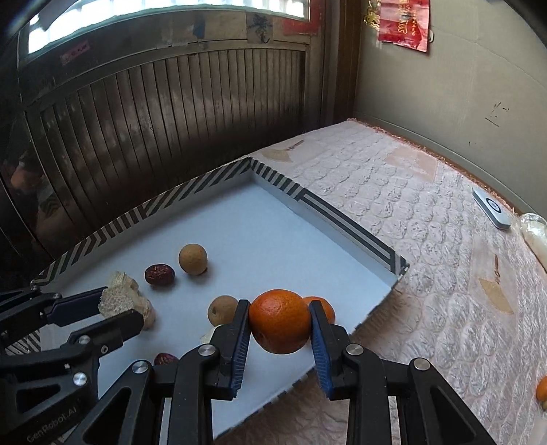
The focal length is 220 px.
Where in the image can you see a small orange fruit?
(546,386)

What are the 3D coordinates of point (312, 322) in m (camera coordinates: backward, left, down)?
(-0.100, -0.019, 0.048)

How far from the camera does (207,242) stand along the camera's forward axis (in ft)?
0.722

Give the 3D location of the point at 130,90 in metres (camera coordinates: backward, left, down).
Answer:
(-0.259, 0.225, -0.220)

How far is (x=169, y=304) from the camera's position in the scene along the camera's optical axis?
0.168m

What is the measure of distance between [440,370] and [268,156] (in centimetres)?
36.7

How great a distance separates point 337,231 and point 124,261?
0.739 ft

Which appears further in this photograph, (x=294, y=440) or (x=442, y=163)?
(x=442, y=163)

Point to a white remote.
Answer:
(490, 208)

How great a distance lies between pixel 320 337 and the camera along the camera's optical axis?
82 millimetres

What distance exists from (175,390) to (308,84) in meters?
0.679

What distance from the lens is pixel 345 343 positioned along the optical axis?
77 millimetres

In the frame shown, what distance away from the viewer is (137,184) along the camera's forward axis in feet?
1.153

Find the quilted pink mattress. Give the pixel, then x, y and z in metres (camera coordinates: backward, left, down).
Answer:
(437, 246), at (-0.216, -0.197, 0.023)

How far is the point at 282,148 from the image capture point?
0.389 metres

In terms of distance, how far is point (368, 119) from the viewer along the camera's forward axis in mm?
678

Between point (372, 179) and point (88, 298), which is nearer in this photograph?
point (88, 298)

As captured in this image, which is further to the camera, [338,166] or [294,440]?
[338,166]

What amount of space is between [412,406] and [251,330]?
0.268ft

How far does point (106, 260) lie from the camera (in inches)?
7.95
